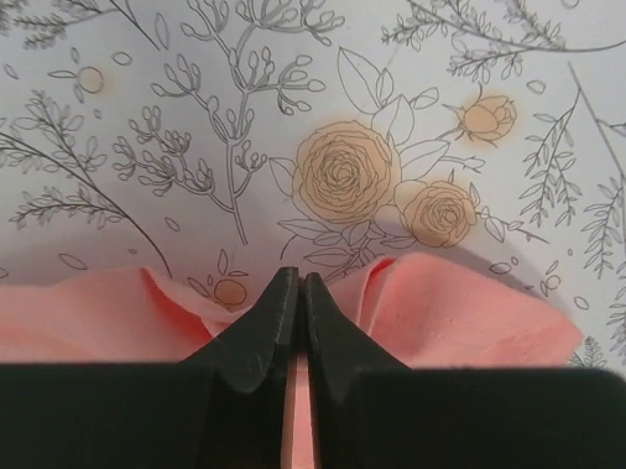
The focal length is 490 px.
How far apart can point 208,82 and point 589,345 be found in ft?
0.620

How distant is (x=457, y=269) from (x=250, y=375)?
0.445 feet

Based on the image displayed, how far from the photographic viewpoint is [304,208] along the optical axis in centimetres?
18.4

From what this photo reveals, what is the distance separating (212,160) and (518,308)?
13.3 centimetres

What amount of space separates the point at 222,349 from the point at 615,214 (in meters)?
0.172

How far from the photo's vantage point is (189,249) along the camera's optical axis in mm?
188

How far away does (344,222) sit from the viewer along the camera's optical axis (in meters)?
0.187

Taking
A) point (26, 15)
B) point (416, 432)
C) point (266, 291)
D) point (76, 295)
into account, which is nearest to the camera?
point (416, 432)

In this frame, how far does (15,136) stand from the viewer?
17.2 cm

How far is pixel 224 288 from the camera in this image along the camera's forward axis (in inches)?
7.62

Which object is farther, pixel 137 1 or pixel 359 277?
pixel 359 277

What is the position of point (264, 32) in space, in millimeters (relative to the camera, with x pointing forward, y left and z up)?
(164, 17, 69)

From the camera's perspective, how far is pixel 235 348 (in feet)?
0.282

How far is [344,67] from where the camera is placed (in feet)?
0.555

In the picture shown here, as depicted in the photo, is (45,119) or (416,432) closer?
(416,432)

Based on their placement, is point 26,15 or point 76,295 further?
point 76,295

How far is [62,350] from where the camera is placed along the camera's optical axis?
19.2 cm

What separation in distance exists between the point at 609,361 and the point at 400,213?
0.116 metres

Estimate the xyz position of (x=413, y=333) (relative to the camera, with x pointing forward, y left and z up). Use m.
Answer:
(0.191, -0.039, -0.039)

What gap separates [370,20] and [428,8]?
0.80 inches

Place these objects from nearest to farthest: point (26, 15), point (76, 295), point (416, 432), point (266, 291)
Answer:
point (416, 432) → point (266, 291) → point (26, 15) → point (76, 295)

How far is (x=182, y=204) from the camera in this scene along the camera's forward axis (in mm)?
182

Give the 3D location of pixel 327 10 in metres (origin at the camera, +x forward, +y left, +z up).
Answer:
(0.163, -0.005, 0.076)
